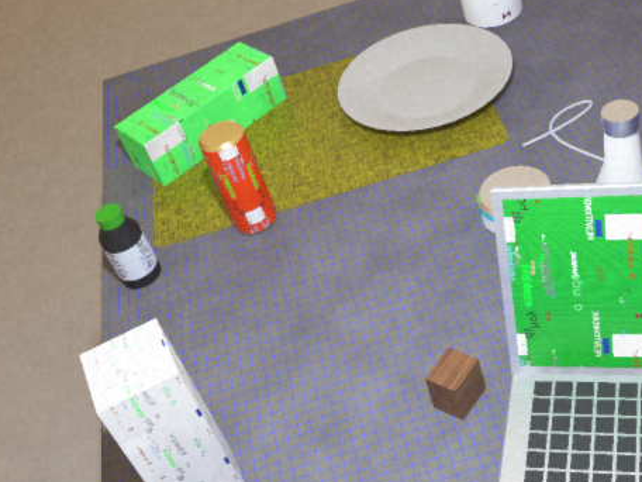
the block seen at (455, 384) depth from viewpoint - 35.3 inches.
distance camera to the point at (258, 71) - 52.2 inches.
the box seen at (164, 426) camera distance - 32.5 inches.
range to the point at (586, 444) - 33.6 inches.
